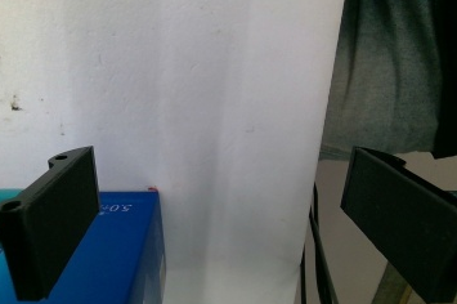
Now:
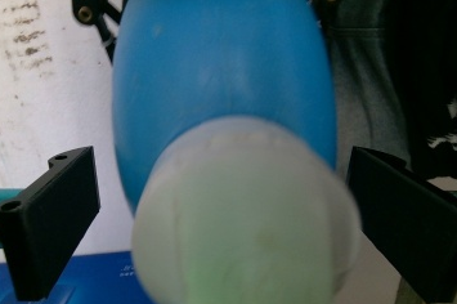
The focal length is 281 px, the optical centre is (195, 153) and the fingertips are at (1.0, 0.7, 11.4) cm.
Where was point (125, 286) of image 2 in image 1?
[109, 226]
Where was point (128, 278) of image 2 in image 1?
[114, 216]
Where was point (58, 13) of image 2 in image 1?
out of view
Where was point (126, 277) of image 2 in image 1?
[111, 214]
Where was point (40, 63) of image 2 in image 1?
out of view
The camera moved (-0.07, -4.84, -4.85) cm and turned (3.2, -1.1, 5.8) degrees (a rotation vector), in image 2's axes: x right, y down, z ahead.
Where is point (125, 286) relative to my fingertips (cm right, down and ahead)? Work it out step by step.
Match in image 1: (109, 226)
Lens distortion: small
With the camera's turn undone = (109, 226) rotated by (-3.2, 1.1, -5.8) degrees = (122, 251)
Parallax in y = 251 - 286 = -35 px
Pixels from centre = 251 - 153 = 98 px
Depth = (focal length * move down - pixels from centre * move ahead) / parallax = (281 * (-4.84) - 98 * (-4.85)) / (-35) = (-1360.04 - (-475.3)) / (-35) = -884.74 / (-35) = 25.3 cm
Right of the camera ~ -6.4 cm
Down from the camera ~ 12.1 cm
From the fingertips = (right, down, depth) - fingertips = (-6.4, 12.1, 25.3) - (1.0, 0.7, 11.4) = (-7.4, 11.4, 13.9) cm
Between the fingers? no
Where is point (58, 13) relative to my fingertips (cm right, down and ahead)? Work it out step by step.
Match in image 1: out of view, so can't triangulate
Depth ~ 23.5 cm
Right of the camera ~ -11.6 cm
Down from the camera ~ -11.9 cm
From the fingertips = (right, down, depth) - fingertips = (-11.6, -11.9, 23.5) - (1.0, 0.7, 11.4) = (-12.6, -12.6, 12.1) cm
Between the fingers? no
